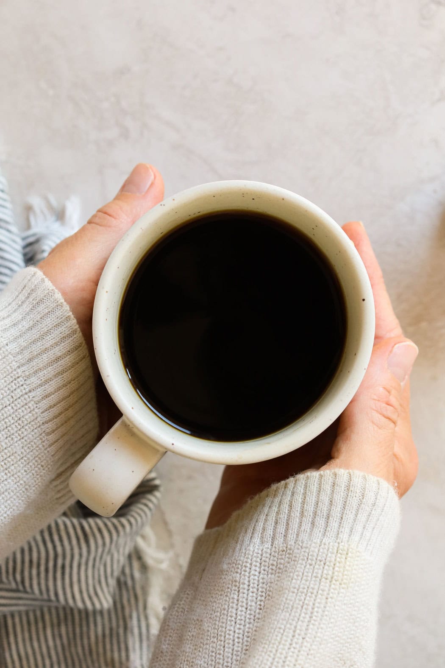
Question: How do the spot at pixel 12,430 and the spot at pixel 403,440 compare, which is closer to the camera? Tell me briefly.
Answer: It looks like the spot at pixel 12,430 is nearer.

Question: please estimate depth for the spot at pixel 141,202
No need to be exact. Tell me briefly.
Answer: 25cm, roughly.

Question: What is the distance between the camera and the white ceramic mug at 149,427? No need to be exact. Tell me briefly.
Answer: 20cm, roughly.

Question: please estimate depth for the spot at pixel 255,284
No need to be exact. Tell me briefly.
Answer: Estimated at 23cm.

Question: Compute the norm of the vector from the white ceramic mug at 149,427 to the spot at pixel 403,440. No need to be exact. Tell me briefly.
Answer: About 12cm, straight-line.

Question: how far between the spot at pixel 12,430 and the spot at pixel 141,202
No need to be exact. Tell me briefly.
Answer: Roughly 9cm in a straight line.

